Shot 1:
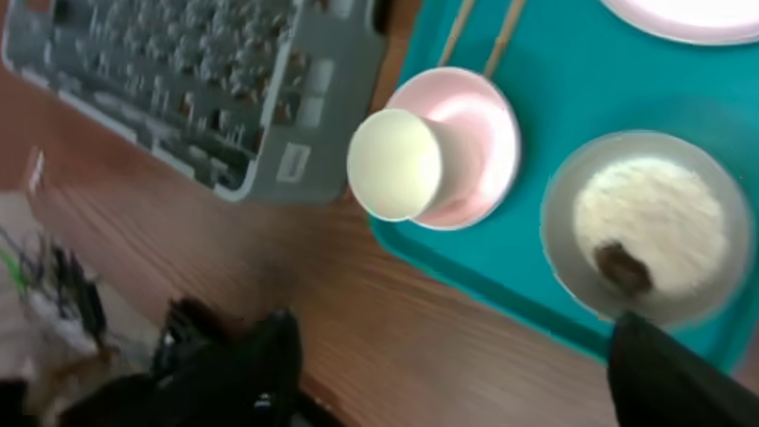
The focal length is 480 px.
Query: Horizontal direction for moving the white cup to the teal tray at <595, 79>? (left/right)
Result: right
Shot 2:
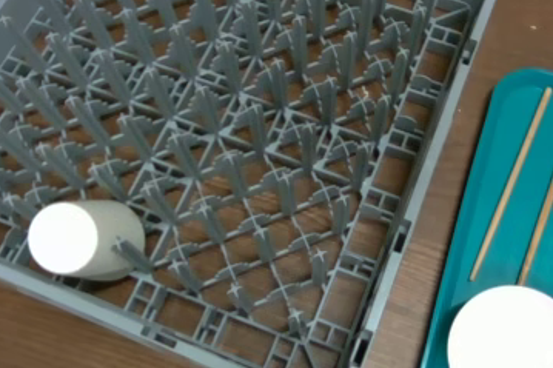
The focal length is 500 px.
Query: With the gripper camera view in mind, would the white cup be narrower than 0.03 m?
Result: no
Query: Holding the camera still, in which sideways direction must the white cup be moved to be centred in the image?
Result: right
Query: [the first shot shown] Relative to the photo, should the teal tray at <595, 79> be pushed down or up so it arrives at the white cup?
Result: down
